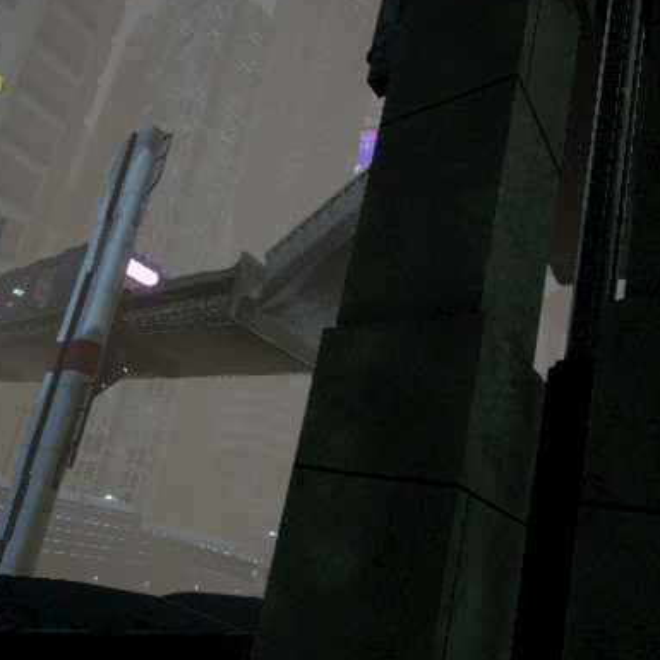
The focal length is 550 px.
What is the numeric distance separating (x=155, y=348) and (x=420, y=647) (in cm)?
1960

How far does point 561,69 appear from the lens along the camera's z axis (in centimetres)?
308

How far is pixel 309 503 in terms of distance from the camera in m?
2.18

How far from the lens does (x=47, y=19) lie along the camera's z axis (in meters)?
63.9

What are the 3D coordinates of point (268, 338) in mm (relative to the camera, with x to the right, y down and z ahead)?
(-1752, 280, 15543)

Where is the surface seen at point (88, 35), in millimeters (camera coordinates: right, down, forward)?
(-28175, -33653, 67816)

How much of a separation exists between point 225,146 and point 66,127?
2097 centimetres

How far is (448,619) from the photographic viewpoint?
1753 millimetres

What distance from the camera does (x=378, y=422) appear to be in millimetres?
2158

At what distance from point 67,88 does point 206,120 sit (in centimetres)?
1909

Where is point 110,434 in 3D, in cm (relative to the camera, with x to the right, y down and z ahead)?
(-2615, 1240, 6264)

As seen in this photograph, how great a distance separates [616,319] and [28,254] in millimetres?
69624

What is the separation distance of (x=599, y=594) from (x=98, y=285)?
60.8 ft

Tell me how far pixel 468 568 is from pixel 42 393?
18.5 m

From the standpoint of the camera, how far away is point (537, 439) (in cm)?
252

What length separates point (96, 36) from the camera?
6826cm

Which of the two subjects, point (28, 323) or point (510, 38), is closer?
point (510, 38)

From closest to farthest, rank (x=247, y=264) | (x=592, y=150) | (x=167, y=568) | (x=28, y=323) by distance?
(x=592, y=150) → (x=247, y=264) → (x=28, y=323) → (x=167, y=568)

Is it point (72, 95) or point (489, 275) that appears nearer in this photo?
point (489, 275)

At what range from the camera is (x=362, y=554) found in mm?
1944

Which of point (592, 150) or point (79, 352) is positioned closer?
point (592, 150)

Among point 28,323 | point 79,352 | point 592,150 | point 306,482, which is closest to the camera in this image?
point 306,482

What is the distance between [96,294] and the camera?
1773 centimetres
